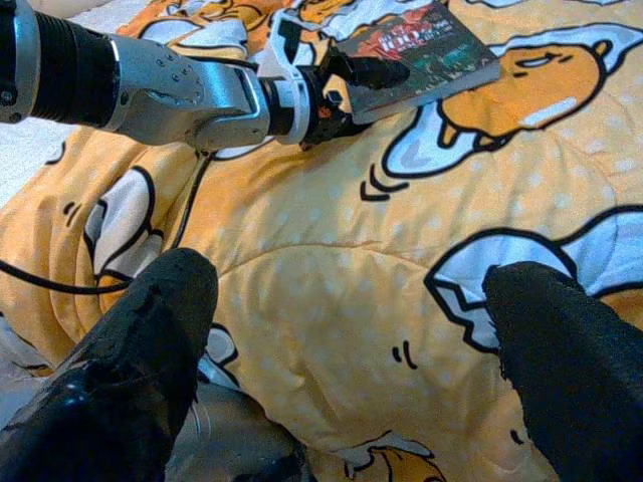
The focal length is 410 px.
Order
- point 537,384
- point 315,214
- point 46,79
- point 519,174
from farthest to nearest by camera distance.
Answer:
1. point 315,214
2. point 519,174
3. point 46,79
4. point 537,384

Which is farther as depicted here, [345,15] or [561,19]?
[345,15]

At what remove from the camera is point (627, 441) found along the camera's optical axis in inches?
2.27

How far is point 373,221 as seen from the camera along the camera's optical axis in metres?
0.333

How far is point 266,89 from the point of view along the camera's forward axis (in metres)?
0.323

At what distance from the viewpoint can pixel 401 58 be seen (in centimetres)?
44.6

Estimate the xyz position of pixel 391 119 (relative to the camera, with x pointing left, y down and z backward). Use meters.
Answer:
(-0.068, -0.112, -0.385)

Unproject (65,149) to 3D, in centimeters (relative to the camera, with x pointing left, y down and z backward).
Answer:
(31.6, -11.0, -50.4)

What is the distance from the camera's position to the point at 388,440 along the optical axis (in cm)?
45.5

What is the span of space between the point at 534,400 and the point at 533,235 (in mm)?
234

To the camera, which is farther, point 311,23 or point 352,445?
point 311,23

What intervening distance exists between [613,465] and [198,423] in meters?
0.345

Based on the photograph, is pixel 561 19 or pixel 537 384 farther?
pixel 561 19

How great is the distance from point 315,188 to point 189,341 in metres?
0.292

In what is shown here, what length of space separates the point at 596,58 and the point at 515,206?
175mm

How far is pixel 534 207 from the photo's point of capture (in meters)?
0.290

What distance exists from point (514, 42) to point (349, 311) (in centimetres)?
31.1

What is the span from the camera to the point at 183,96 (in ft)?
0.889

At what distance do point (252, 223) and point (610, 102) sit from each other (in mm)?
309

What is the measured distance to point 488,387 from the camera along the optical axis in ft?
1.036

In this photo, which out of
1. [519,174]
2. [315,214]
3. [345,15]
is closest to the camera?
[519,174]

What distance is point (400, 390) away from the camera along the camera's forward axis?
0.337 metres

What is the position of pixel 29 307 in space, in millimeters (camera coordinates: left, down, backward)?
(313, 76, -438)
